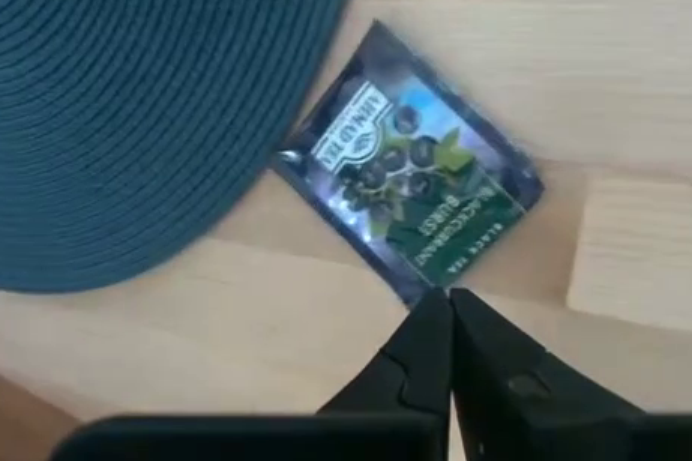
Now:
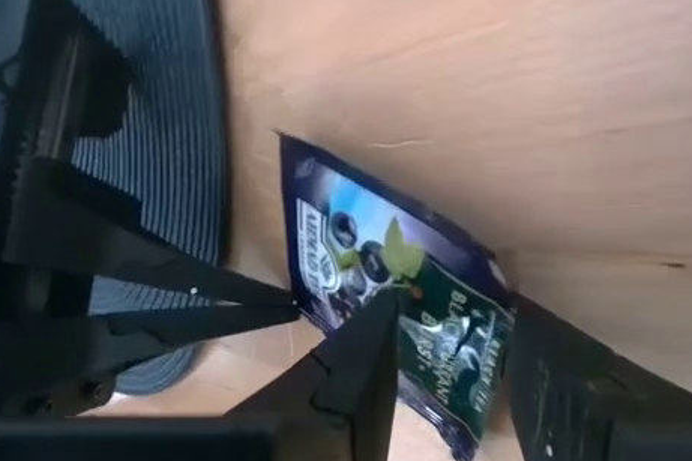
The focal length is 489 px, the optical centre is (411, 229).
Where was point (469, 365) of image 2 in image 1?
moved
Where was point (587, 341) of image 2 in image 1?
on the gripper
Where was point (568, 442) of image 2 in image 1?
on the gripper
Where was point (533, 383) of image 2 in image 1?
on the gripper
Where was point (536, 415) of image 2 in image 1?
on the gripper
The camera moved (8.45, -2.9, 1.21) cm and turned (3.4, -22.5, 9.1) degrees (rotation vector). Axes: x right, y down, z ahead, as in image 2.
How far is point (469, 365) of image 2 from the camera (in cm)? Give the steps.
In image 1: it moved, so can't triangulate
Depth ≈ 10.9 cm
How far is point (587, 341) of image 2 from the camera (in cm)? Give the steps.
In image 1: it moves with the camera, so can't triangulate
Depth ≈ 7.8 cm
